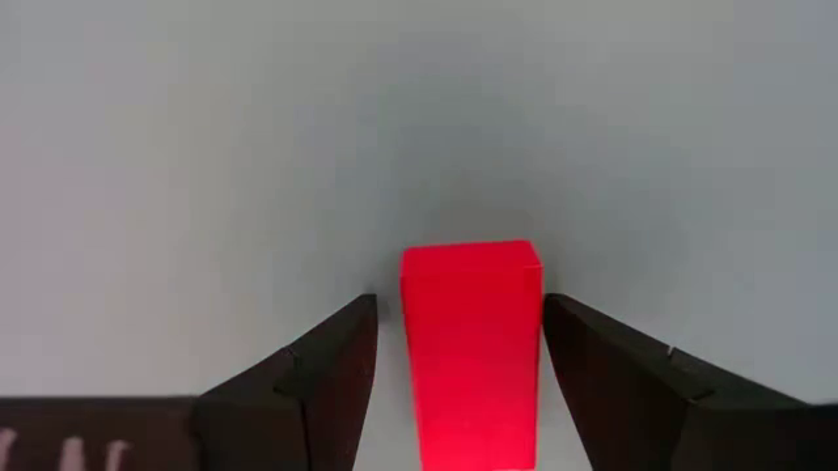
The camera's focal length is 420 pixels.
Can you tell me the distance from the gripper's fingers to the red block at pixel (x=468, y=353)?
13 mm
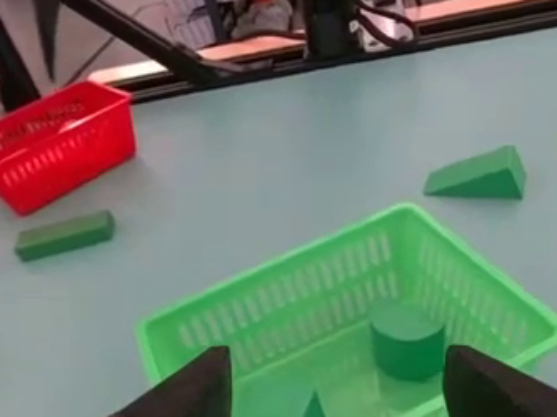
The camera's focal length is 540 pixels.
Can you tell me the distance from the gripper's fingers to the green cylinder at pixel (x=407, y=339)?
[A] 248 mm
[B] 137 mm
B
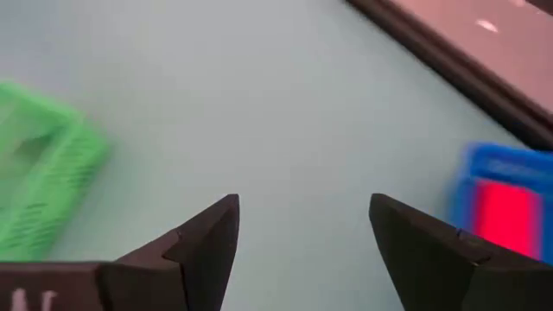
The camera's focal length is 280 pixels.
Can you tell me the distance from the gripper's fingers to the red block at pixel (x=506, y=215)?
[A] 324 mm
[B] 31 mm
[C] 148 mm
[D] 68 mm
C
